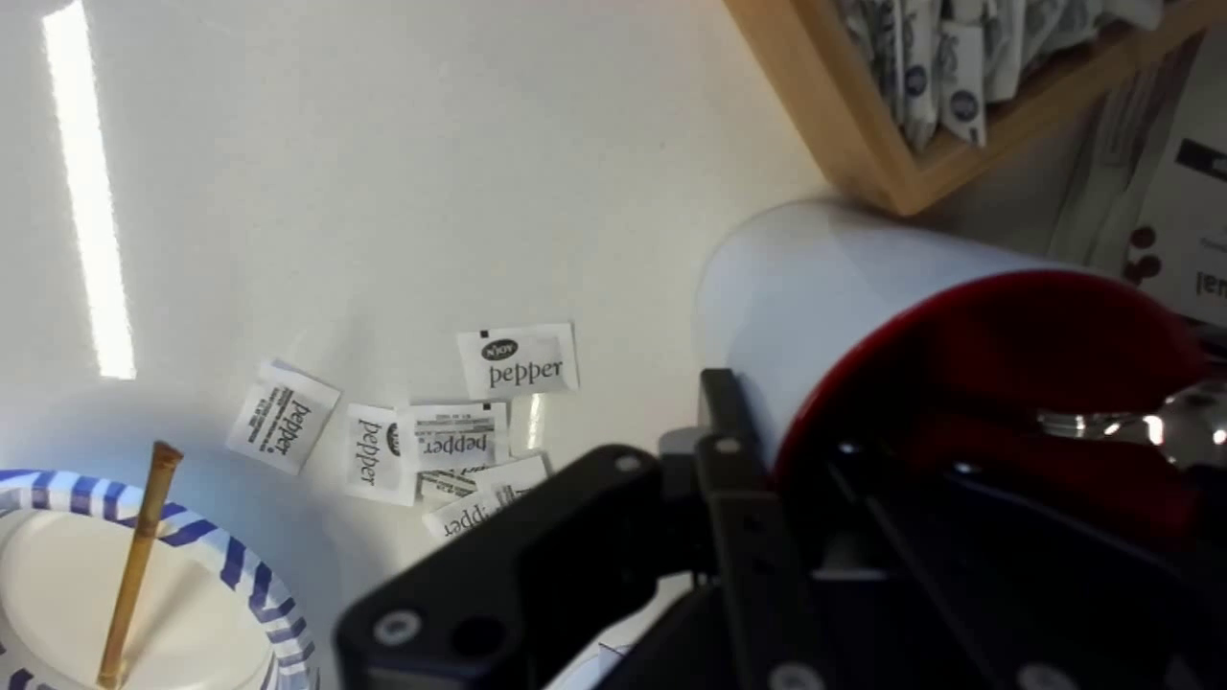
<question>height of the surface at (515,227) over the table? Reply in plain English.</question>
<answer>It's 0.0 cm up.</answer>
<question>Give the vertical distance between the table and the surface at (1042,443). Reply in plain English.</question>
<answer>It's 8.8 cm up.</answer>
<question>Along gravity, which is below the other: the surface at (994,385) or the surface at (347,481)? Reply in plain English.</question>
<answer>The surface at (347,481) is lower.</answer>
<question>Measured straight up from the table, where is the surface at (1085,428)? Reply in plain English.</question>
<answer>It's 9.7 cm up.</answer>
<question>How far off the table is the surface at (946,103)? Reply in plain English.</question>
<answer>It's 5.6 cm up.</answer>
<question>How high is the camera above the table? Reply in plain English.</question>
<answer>It's 22.3 cm up.</answer>
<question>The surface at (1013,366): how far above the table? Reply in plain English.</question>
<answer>Its height is 7.4 cm.</answer>
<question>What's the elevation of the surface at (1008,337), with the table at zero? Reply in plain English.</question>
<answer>It's 7.2 cm up.</answer>
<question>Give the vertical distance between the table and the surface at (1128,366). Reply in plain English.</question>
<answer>Its height is 10.1 cm.</answer>
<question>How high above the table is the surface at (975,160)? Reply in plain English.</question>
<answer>It's 6.1 cm up.</answer>
